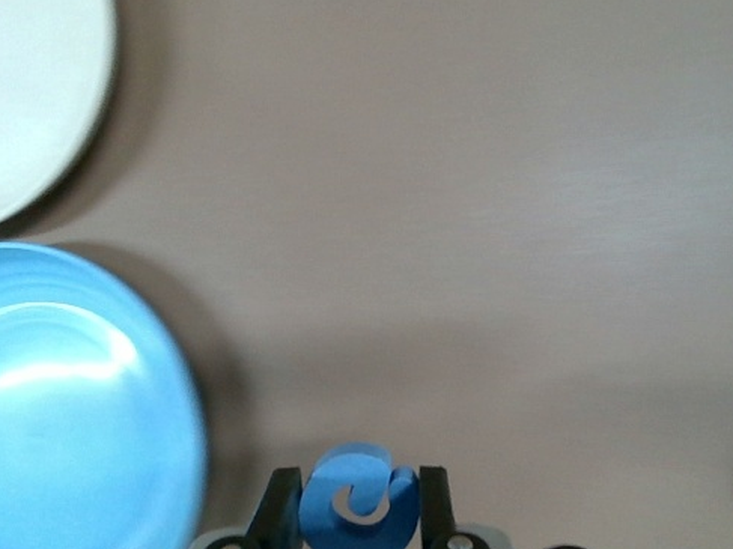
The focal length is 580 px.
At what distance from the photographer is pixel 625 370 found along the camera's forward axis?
0.260 m

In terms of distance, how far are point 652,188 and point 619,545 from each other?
16.5 cm

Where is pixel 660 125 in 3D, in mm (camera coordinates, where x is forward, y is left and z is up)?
(261, -135, 69)

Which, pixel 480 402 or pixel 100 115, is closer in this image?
pixel 480 402

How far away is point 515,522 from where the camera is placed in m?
0.266

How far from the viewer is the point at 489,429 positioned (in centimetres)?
27.0

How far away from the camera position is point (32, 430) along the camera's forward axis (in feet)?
0.994

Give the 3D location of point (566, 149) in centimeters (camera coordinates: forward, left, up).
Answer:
(26.8, -9.3, 5.8)

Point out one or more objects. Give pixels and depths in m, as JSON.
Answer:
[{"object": "round blue letter", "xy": [354, 506], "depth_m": 0.146}]

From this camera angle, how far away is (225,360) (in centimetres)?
29.2

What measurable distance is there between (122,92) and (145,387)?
0.151 meters

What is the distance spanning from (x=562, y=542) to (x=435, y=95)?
218 mm

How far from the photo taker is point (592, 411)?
26.2 cm

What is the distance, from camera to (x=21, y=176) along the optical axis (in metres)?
0.303

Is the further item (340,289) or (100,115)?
(100,115)

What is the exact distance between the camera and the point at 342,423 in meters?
0.281

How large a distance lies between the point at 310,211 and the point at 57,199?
5.32 inches
